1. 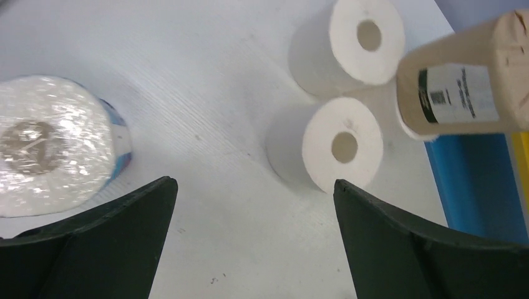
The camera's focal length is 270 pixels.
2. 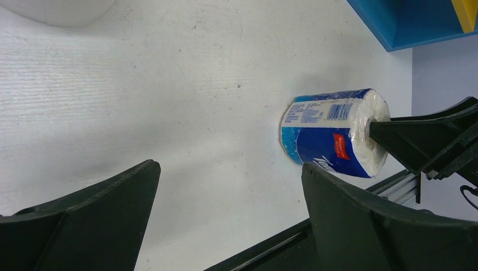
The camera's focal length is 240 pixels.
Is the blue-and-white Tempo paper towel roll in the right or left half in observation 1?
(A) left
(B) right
(A)

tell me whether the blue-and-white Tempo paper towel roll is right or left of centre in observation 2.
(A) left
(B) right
(B)

